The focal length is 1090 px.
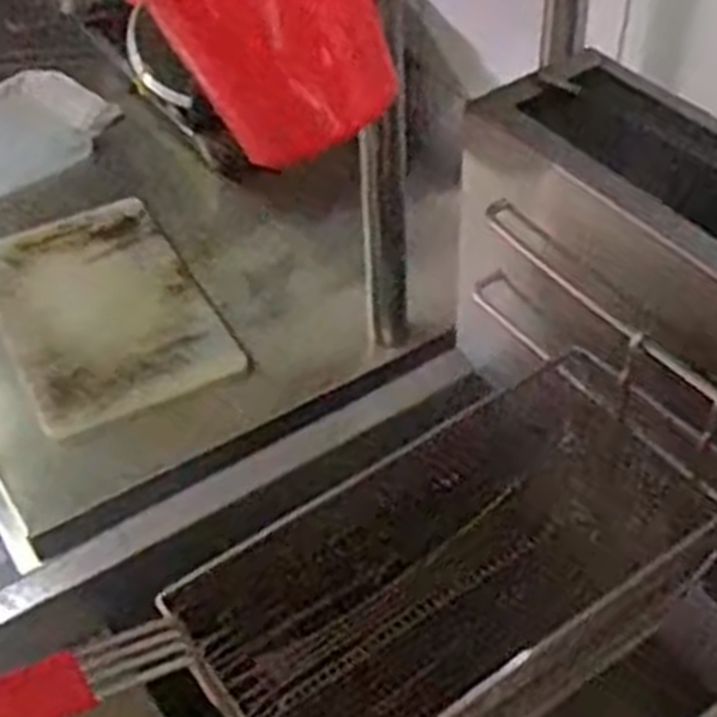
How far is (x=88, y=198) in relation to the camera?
119.9 centimetres

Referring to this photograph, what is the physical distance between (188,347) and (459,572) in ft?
1.22

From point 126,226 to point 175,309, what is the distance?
131 millimetres

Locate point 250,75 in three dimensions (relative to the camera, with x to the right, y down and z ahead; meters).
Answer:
(-0.075, -0.194, 0.750)

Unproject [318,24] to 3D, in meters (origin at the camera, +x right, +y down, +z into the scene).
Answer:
(-0.028, -0.230, 0.759)

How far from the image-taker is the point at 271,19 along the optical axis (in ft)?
2.44

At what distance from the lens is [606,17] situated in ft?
3.17

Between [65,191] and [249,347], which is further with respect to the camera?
[65,191]

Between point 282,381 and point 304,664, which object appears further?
point 282,381

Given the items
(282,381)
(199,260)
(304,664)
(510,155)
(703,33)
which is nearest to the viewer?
(304,664)

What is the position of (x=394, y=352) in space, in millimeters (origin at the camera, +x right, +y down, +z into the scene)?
(33, -6, 1024)

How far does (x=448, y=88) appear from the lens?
3.922ft

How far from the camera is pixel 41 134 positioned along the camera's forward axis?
1249mm

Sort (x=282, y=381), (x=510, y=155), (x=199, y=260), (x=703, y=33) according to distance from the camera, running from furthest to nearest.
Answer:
1. (x=199, y=260)
2. (x=282, y=381)
3. (x=703, y=33)
4. (x=510, y=155)

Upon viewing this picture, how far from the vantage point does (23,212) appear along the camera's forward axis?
3.871 ft

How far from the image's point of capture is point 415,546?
0.76 m

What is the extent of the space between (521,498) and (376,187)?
0.30 meters

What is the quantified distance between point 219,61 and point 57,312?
1.306 ft

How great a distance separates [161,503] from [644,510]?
0.37 m

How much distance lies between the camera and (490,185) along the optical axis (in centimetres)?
83.2

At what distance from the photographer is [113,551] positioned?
2.742 ft

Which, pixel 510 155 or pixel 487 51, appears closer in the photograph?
pixel 510 155

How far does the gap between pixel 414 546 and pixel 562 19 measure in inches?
18.04
